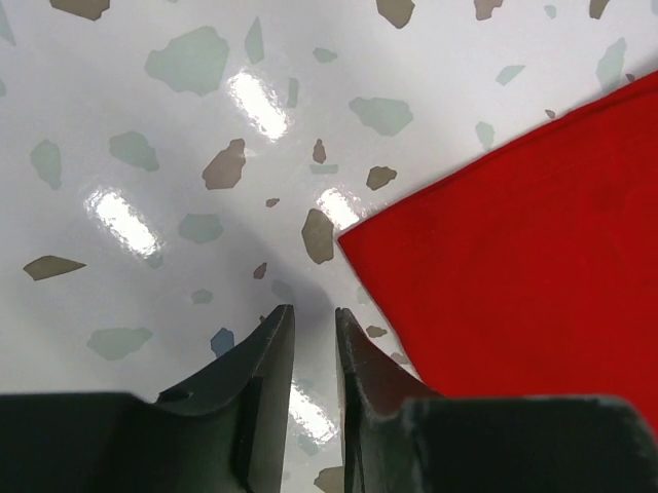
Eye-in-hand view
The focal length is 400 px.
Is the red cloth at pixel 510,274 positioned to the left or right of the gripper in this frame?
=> Going by the photo, right.
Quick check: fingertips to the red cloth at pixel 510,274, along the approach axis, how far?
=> 0.026 m in the pointing direction.
